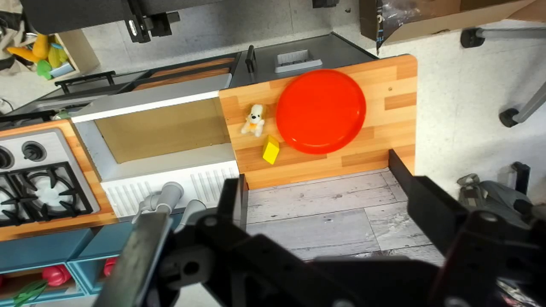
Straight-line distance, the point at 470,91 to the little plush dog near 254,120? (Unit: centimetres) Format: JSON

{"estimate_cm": 101.8}

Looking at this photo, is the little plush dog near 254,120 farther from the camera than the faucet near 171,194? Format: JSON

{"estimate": false}

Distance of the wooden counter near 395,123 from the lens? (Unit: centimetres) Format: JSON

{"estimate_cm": 65.2}

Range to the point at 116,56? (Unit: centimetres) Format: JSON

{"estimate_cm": 116.8}

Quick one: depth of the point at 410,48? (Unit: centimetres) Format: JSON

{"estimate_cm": 114.9}

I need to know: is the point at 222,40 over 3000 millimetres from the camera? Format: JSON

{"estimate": false}

